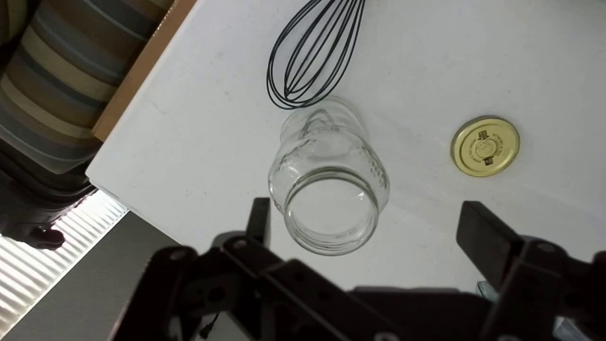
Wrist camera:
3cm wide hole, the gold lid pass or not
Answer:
no
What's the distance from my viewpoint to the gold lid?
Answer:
35.7cm
